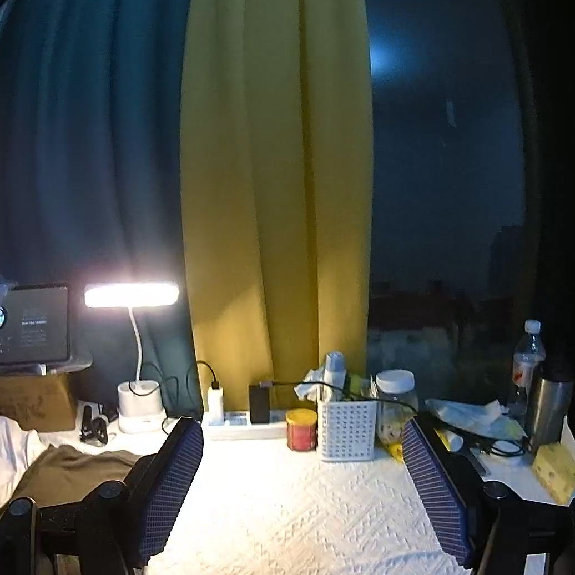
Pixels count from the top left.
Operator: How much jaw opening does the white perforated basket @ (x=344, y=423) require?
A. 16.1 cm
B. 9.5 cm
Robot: B
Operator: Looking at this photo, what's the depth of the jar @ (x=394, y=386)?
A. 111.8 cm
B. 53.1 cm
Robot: B
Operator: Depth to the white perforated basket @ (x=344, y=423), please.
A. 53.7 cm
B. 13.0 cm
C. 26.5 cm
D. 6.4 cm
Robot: A
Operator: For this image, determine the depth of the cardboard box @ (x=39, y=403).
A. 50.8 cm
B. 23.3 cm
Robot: A
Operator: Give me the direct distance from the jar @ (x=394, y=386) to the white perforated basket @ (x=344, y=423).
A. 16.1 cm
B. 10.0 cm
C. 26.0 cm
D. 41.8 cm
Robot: B
